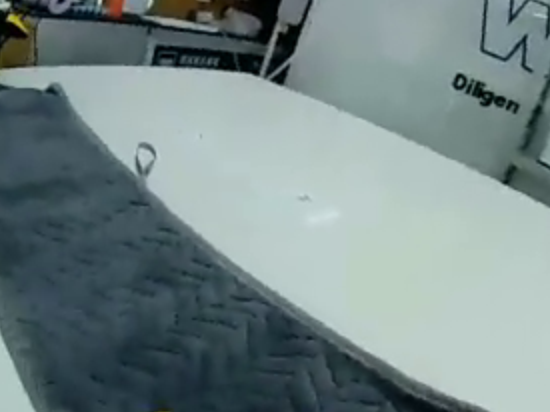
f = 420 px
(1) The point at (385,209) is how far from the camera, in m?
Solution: 0.517 m.
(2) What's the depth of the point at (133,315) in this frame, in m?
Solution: 0.243 m.
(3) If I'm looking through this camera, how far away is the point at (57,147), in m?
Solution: 0.422 m.
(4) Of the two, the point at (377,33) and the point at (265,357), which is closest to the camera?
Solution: The point at (265,357).
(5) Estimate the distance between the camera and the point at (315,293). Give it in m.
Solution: 0.322 m.
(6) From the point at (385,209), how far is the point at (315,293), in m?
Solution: 0.231 m.
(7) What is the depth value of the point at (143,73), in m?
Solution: 0.945 m.
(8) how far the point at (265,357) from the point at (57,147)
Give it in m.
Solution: 0.339 m.
